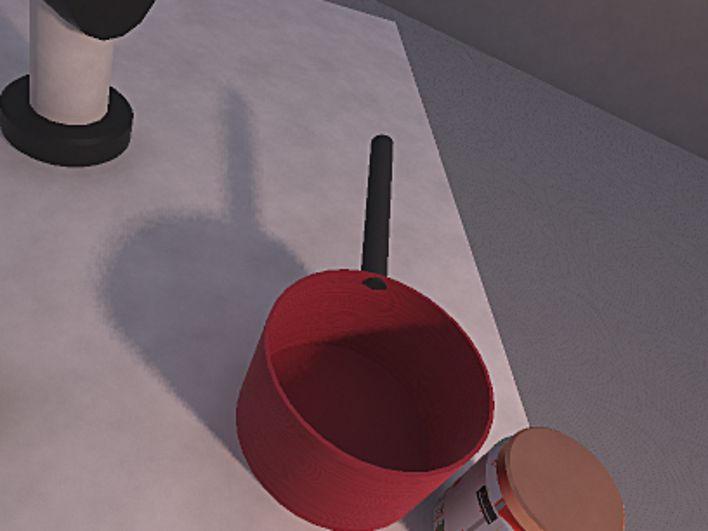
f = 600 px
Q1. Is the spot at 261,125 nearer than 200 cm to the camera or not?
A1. Yes

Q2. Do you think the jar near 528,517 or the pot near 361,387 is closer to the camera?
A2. The jar

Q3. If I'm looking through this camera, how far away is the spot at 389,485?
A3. 37.5 cm

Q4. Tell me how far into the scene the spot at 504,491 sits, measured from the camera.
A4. 39.0 cm

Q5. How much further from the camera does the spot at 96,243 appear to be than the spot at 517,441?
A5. 11.2 cm

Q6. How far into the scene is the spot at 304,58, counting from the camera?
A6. 93.0 cm

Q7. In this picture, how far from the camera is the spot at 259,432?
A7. 40.9 cm

